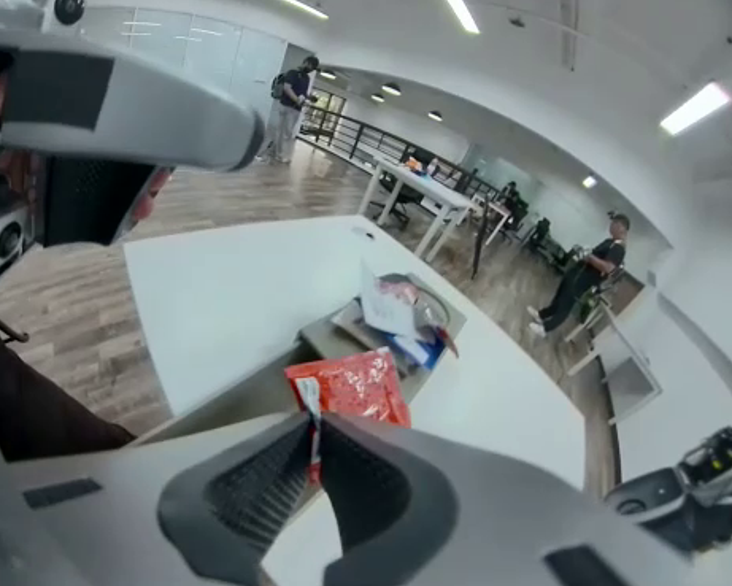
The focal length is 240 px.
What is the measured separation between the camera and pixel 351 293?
401 millimetres

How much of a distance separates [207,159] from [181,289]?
0.883ft

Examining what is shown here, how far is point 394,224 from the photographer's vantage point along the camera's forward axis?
300.2 cm

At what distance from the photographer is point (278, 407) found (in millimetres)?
206

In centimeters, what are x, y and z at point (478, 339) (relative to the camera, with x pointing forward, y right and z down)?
(46.9, 22.6, 9.0)

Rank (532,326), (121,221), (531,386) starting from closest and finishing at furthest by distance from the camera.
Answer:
1. (121,221)
2. (531,386)
3. (532,326)

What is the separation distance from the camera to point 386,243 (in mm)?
609

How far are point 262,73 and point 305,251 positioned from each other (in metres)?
5.861

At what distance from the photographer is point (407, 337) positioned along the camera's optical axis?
8.88 inches

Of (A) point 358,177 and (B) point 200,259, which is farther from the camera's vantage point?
(A) point 358,177

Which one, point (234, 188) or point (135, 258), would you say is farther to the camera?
point (234, 188)

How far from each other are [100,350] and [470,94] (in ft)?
17.485

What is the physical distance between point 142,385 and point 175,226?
1.258 metres

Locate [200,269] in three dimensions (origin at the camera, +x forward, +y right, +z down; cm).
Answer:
(28.9, -23.3, -3.5)

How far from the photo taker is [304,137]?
5.067 metres

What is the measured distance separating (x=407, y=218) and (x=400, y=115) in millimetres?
3494

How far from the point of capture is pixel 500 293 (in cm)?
295.0

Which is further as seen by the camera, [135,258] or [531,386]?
[531,386]

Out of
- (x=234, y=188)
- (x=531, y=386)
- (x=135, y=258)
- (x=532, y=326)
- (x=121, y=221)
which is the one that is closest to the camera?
(x=121, y=221)

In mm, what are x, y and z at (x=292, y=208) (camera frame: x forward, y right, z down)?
(2316, -732, -877)

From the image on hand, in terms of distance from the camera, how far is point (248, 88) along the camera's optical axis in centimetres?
366.3

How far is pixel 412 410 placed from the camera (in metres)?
0.284

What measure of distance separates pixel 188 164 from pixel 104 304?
4.413 feet
